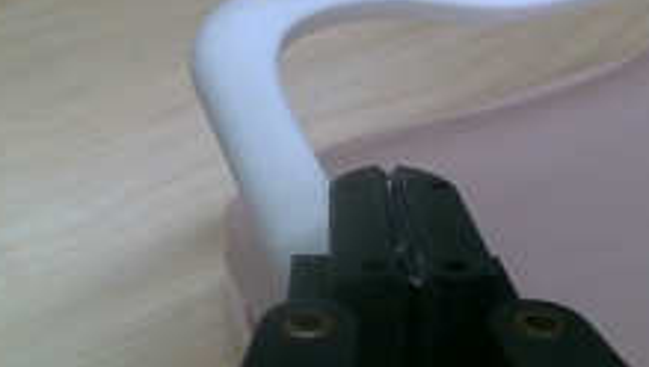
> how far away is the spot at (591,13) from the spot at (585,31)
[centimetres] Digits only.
1.4
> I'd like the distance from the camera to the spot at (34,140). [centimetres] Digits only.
32.3
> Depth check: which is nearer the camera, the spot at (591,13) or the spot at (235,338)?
spot at (235,338)
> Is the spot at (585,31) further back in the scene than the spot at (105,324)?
yes
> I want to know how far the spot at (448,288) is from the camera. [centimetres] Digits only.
7.9
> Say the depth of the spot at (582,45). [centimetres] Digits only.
40.9
